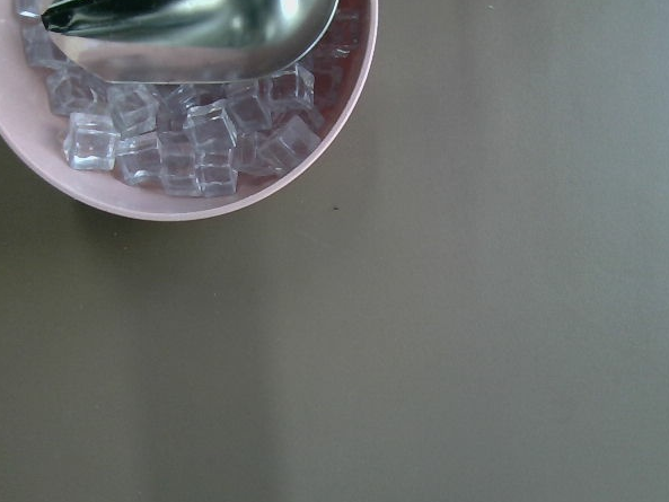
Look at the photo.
Operator: For this image, is the spot at (x=477, y=99) less than 20 cm away from the camera?
A. Yes
B. No
Robot: B
Operator: Less than 20 cm from the camera: is that where the spot at (x=665, y=402) is?
A. Yes
B. No
Robot: B
Operator: What's the depth to the spot at (x=397, y=169)?
A. 64.0 cm
B. 34.6 cm
C. 118.2 cm
Robot: B
